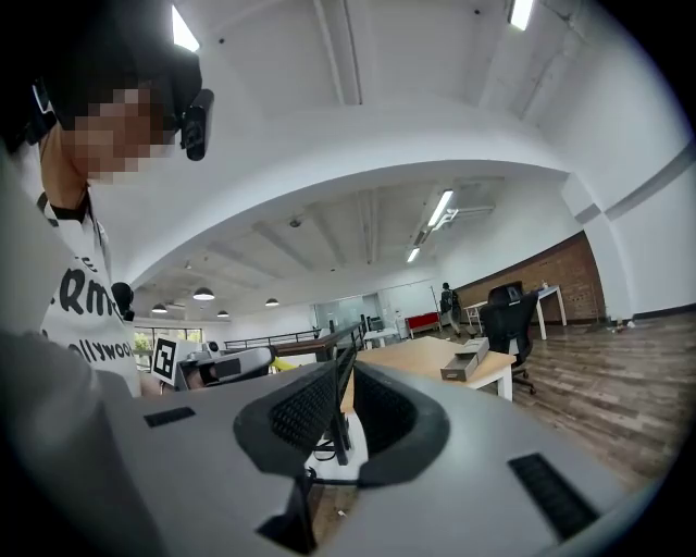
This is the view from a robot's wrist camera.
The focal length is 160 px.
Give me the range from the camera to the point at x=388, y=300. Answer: Seen from the camera, the point at x=388, y=300 lies at a depth of 5.64 metres.
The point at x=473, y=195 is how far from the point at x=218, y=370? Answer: Taking depth into account, the point at x=218, y=370 and the point at x=473, y=195 are 4.67 metres apart.
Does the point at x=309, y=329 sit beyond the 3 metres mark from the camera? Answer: Yes
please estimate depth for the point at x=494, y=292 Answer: In this image, the depth of the point at x=494, y=292 is roughly 1.05 metres.
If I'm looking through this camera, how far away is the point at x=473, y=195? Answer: The distance between the lens and the point at x=473, y=195 is 2.99 metres.
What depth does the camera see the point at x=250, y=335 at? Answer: In this image, the depth of the point at x=250, y=335 is roughly 5.58 metres.
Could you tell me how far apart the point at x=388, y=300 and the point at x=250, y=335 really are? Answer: The 3D distance between the point at x=388, y=300 and the point at x=250, y=335 comes to 5.30 metres.
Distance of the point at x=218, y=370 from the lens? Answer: The point at x=218, y=370 sits 0.16 metres from the camera.
